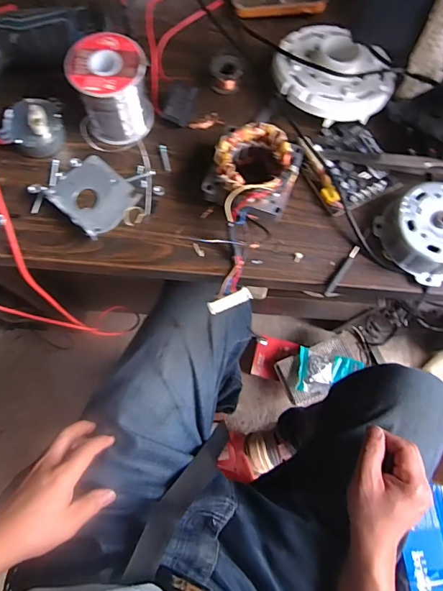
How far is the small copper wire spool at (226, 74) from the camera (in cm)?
40.2
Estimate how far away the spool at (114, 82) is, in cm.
36.8
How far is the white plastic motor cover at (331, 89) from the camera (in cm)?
39.0
